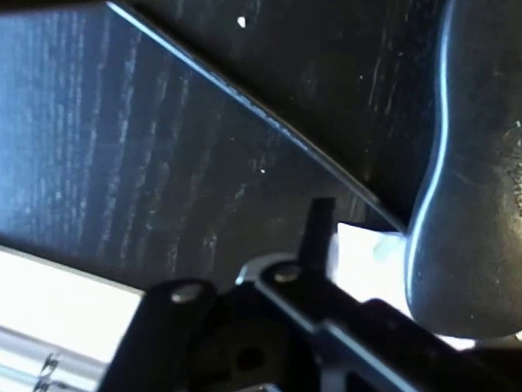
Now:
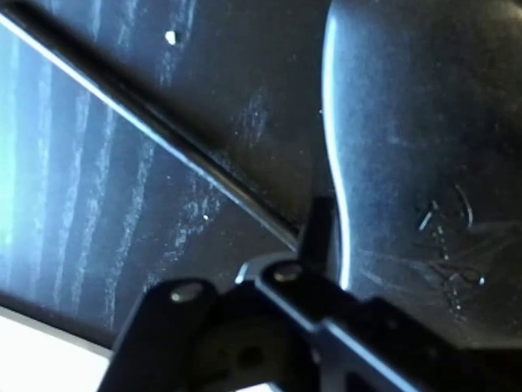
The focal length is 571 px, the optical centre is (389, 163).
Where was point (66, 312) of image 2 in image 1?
[131, 267]
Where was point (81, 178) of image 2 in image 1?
[155, 144]
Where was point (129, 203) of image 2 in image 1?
[197, 163]
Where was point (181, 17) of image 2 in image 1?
[250, 5]
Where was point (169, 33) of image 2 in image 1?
[240, 18]
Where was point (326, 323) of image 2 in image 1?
on the gripper
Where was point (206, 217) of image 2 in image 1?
[263, 171]
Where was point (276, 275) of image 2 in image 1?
on the gripper
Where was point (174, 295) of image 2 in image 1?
on the gripper
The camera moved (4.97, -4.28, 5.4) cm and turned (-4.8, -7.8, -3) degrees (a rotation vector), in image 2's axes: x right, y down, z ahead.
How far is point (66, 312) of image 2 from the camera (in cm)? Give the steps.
Same point in image 1: (131, 267)
Lens distortion: small
Corrected for the turn = (131, 267) rotated by (4.8, 7.8, 3) degrees = (218, 203)
Parallax in x = 218 - 66 = 152 px
Pixels from centre = 218 - 389 = -171 px
Depth = (focal length * move right - pixels from centre * move ahead) / parallax = (571 * 4.97 - (-171) * 5.4) / 152 = (2837.87 - (-923.4)) / 152 = 3761.27 / 152 = 24.7 cm
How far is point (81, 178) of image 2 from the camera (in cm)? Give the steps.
Same point in image 1: (155, 144)
Lens distortion: small
Corrected for the turn = (155, 144) rotated by (4.8, 7.8, 3) degrees = (243, 88)
Parallax in x = 243 - 81 = 162 px
Pixels from centre = 243 - 389 = -146 px
Depth = (focal length * move right - pixels from centre * move ahead) / parallax = (571 * 4.97 - (-146) * 5.4) / 162 = (2837.87 - (-788.4)) / 162 = 3626.27 / 162 = 22.4 cm
